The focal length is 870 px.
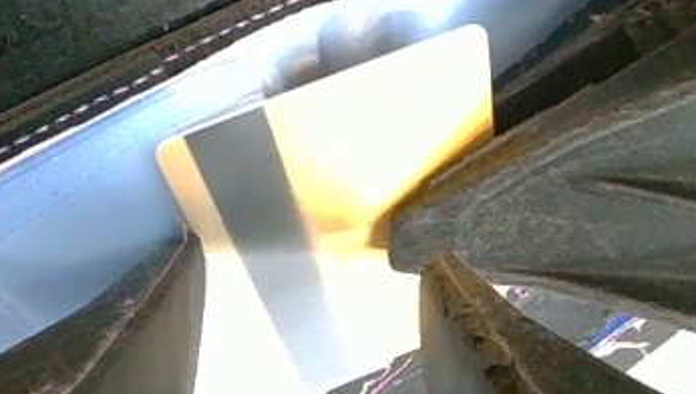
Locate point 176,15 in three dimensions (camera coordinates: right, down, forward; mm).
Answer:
(-25, -26, 123)

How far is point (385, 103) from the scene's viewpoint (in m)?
0.15

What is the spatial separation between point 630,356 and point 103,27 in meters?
0.32

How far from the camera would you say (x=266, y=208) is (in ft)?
0.49

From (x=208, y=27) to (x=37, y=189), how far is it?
3.4cm

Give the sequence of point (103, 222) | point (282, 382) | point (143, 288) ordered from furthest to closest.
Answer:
point (282, 382) > point (103, 222) > point (143, 288)

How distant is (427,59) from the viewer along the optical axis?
0.14m

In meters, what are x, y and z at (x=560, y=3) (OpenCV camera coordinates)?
(0.040, -0.037, 0.166)

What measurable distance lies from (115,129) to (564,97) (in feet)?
0.26

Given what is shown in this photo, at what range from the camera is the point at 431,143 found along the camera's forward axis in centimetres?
15.4

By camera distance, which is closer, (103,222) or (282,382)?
(103,222)

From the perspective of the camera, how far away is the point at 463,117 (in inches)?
6.05

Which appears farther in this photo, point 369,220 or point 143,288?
point 369,220

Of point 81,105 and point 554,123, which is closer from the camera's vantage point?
point 81,105

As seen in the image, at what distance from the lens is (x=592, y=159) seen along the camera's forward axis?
141mm

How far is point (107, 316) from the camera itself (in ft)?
0.34

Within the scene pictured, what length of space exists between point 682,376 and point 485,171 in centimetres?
35.7

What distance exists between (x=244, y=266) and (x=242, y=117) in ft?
0.11

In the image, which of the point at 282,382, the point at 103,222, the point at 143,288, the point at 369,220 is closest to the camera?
the point at 143,288

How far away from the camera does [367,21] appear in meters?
0.14

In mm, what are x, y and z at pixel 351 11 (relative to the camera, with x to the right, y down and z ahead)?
(0, -30, 137)

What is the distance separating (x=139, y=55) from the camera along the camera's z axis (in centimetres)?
12.2

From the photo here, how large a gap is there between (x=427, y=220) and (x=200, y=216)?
0.04 meters
